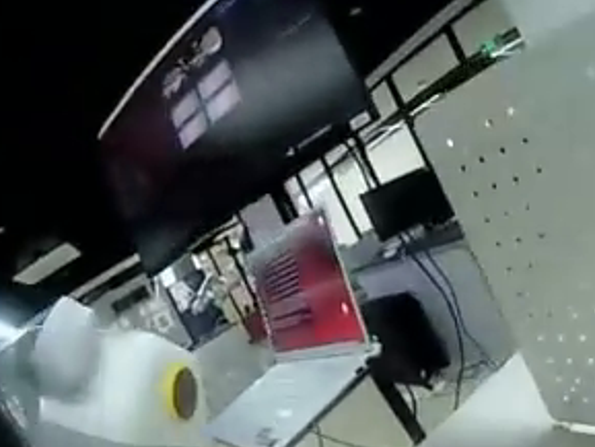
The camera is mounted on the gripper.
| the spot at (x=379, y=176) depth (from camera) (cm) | 552 |
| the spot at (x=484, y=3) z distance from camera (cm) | 325 |
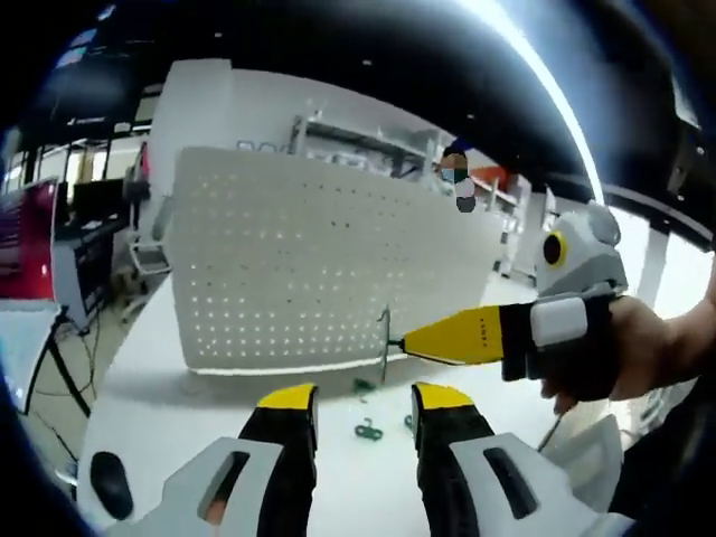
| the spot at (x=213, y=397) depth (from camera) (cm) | 30 |
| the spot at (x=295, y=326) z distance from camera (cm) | 39 |
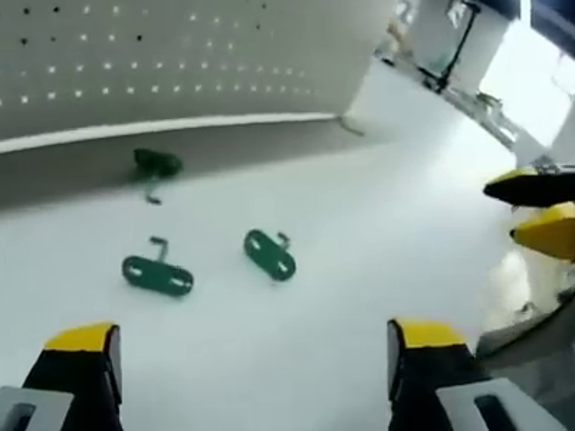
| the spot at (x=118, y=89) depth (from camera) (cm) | 23 |
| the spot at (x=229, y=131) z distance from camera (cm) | 35 |
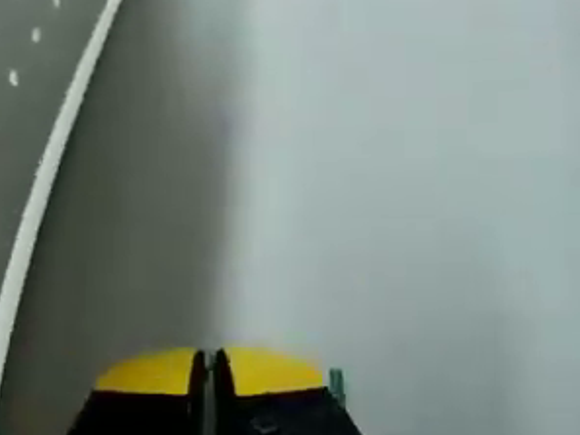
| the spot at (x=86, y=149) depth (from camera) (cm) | 17 |
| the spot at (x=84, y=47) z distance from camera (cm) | 18 |
